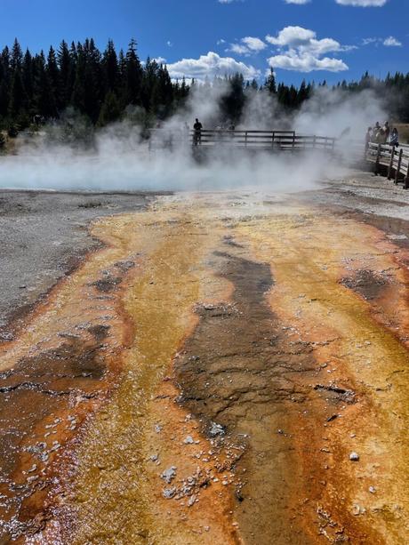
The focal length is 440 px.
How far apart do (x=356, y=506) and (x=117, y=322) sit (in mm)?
2994

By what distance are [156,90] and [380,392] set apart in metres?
44.8

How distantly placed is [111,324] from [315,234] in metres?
4.77

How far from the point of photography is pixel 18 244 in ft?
24.2

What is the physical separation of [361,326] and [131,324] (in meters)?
2.50

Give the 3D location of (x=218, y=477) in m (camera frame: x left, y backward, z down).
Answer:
(-0.09, -2.88, 1.35)

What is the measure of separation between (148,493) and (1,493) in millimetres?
922

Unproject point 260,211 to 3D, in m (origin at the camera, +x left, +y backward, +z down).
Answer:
(-1.31, -10.20, -1.42)

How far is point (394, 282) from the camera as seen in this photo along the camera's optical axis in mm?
5844

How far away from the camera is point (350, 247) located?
7.33m

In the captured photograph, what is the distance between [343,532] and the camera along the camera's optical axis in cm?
251

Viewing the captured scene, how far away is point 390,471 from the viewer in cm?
292

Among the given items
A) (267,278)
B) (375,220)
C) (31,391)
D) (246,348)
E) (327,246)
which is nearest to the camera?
(31,391)

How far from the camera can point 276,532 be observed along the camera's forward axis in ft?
8.29

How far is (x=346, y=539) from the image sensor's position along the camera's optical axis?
247 centimetres

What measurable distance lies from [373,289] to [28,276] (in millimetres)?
4601

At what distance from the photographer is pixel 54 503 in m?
2.70

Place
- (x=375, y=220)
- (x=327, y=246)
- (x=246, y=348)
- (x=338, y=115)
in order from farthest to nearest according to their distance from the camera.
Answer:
(x=338, y=115)
(x=375, y=220)
(x=327, y=246)
(x=246, y=348)

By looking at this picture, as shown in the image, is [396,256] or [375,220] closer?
[396,256]

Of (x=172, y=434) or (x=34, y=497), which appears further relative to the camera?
(x=172, y=434)

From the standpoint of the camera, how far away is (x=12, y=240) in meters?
7.56

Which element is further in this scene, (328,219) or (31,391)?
(328,219)

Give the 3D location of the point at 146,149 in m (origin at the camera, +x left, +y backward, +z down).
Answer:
(2.90, -21.89, -6.11)
